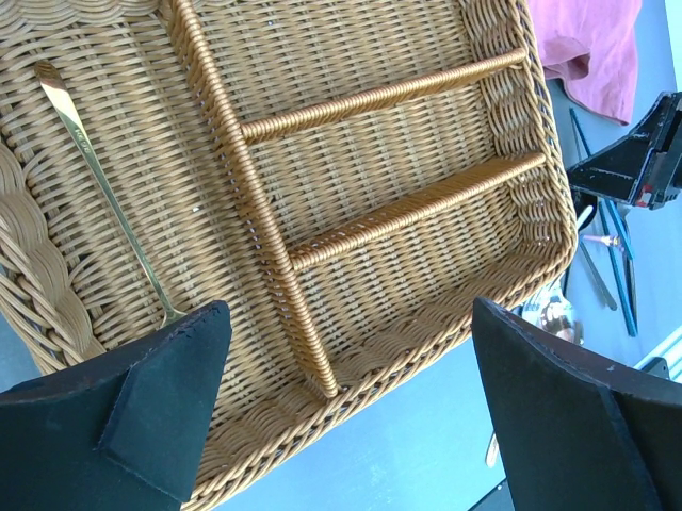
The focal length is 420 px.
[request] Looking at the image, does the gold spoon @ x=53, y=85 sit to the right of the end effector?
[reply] no
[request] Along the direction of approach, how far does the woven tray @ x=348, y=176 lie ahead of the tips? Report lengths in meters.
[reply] Around 0.177 meters to go.
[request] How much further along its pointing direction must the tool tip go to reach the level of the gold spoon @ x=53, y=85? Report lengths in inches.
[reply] About 5.5 inches.
